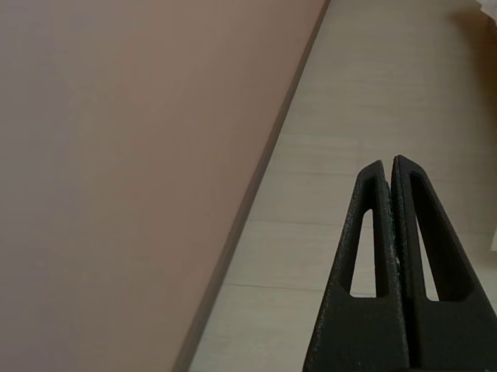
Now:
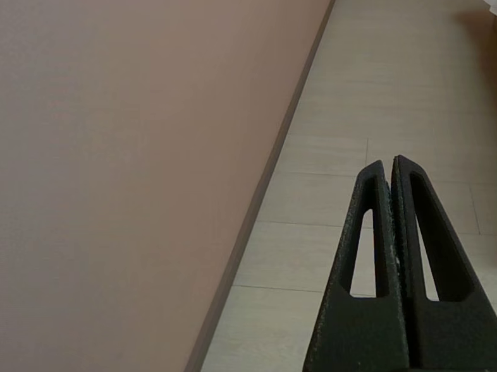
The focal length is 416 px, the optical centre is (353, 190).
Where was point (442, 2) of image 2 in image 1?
[437, 1]
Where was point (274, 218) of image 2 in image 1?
[266, 217]
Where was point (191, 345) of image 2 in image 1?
[180, 344]
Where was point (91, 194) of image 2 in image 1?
[74, 192]
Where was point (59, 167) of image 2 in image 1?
[40, 165]
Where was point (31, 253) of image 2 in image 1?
[11, 251]
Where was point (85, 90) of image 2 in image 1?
[67, 89]
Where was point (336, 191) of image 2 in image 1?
[327, 190]
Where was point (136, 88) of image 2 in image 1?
[121, 87]
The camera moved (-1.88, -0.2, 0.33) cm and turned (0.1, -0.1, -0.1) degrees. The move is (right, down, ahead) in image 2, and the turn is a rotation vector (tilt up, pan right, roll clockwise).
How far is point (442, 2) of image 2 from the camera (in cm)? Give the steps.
Same point in image 1: (437, 1)
Lens distortion: small
With the camera's turn undone = (437, 1) rotated by (-0.1, 0.1, 0.1) degrees = (438, 2)
Parallax in x = 438 - 442 = -4 px, too small to triangulate
Depth ≈ 236.1 cm
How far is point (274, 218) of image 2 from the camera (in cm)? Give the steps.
Same point in image 1: (266, 217)
Lens distortion: small
With the camera's turn undone = (266, 217) rotated by (-0.1, 0.1, 0.1) degrees = (267, 218)
Parallax in x = 267 - 274 = -7 px, too small to triangulate
Depth ≈ 102.3 cm
